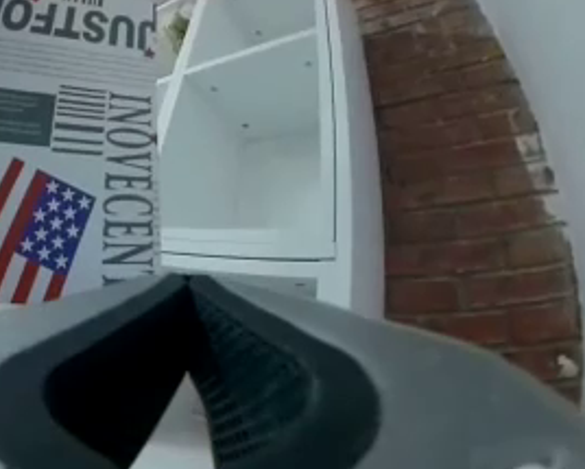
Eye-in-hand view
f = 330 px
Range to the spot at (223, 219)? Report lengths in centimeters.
67.4 cm
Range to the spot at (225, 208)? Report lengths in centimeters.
67.9 cm
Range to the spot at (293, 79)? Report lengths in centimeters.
53.2 cm
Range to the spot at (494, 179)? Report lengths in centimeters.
59.5 cm
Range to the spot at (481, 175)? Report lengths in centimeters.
60.2 cm
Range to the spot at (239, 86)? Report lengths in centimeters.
55.8 cm
